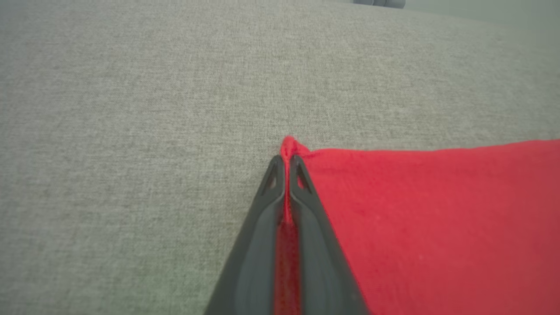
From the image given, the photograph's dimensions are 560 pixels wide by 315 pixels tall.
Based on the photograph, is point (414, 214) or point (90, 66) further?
point (90, 66)

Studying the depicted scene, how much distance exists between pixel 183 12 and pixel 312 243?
179 mm

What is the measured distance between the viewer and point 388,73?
0.457 feet

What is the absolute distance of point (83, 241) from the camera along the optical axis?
0.085 meters

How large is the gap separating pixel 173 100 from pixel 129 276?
0.085 meters

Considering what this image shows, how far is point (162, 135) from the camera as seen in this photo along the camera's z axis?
107 millimetres

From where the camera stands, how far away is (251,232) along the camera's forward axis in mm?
65

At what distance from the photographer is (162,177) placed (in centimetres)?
9.8

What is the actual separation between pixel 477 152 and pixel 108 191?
19.1 cm

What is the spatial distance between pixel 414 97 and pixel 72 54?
0.718ft

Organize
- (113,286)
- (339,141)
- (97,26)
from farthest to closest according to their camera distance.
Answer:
(97,26), (339,141), (113,286)

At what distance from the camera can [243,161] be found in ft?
0.340

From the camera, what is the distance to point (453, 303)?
0.267 feet

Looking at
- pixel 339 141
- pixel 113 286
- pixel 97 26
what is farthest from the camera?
pixel 97 26

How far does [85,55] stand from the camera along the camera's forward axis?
13.0 cm

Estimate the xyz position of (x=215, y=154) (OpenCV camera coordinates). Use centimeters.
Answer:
(-3.1, 0.2, 10.4)

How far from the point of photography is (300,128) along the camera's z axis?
114 mm

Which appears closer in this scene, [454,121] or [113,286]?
[113,286]

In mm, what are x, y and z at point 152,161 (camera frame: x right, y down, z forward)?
(-61, 5, 101)

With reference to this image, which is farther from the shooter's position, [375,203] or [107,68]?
[107,68]

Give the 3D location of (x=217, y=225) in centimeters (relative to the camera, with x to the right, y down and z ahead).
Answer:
(-2.6, 3.2, 9.1)

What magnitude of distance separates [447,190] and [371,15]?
150 millimetres

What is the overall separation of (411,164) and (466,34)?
0.159 m
